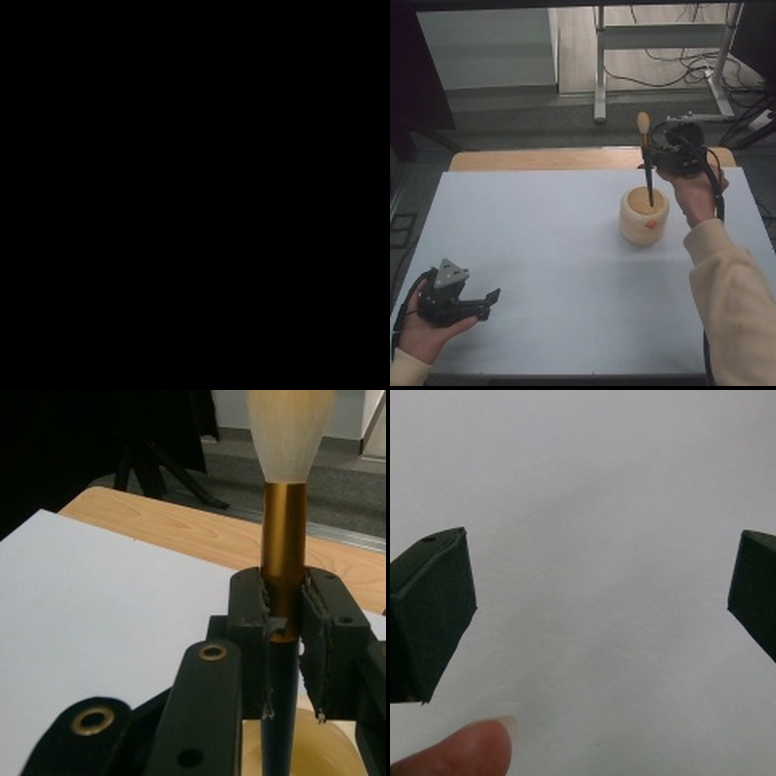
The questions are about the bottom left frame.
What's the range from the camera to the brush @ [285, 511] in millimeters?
Maybe 85 millimetres.
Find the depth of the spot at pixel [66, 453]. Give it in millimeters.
About 1243 millimetres from the camera.
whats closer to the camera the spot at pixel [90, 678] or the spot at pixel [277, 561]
I'd say the spot at pixel [277, 561].
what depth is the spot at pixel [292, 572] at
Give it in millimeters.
Around 89 millimetres.
